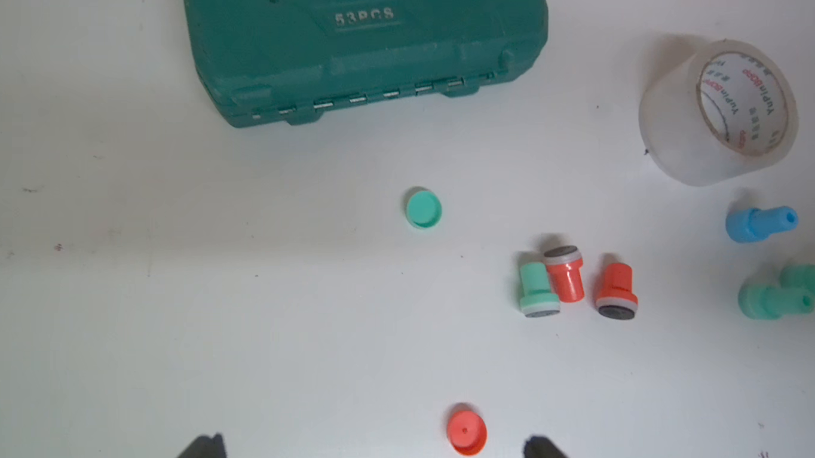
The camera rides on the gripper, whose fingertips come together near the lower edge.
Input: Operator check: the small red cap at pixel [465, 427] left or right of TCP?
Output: Right.
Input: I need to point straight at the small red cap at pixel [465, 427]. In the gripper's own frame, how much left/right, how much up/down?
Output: Right: 6.3cm; down: 14.8cm.
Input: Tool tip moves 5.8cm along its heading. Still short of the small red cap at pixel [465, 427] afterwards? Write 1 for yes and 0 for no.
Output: 1
